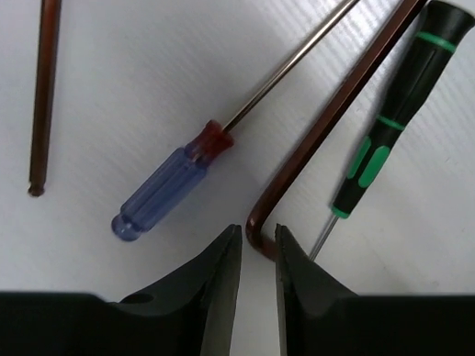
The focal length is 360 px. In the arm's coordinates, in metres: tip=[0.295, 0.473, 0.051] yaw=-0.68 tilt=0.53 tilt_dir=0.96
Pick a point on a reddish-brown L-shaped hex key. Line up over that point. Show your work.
Reddish-brown L-shaped hex key: at (359, 78)
Where the gripper would land: (262, 207)
Error right in the picture ≈ 0.041 m
Error up in the picture ≈ 0.060 m
Picture right, in the arm's axes = (cos(yaw), sin(yaw)) = (cos(-0.68), sin(-0.68)) = (0.778, -0.629)
Picture up, in the arm's axes = (-sin(yaw), cos(yaw)) = (0.629, 0.778)
Move = error right × picture right + error up × picture up = 0.041 × (0.778, -0.629) + 0.060 × (0.629, 0.778) = (0.070, 0.021) m
Target = tip + move = (0.295, 0.473) + (0.070, 0.021) = (0.365, 0.494) m
Distance to move = √(0.070² + 0.021²) = 0.073 m
Already lined up (within 0.02 m)? 0.073 ≥ 0.02, so no
